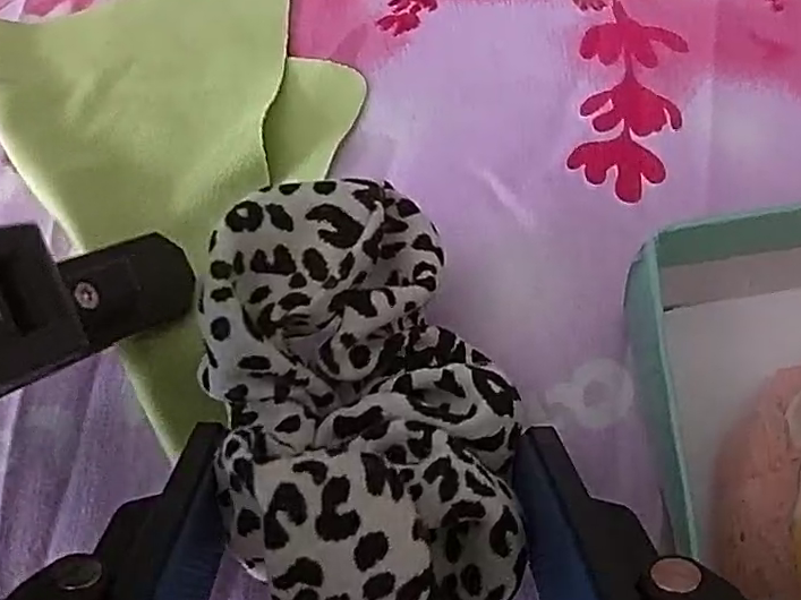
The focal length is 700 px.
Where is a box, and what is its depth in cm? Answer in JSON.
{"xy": [649, 274], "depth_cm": 11.1}
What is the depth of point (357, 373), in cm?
11.9
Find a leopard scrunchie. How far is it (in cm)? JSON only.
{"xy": [356, 399], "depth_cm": 11.7}
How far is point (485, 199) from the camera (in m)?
0.159
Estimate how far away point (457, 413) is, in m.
0.112
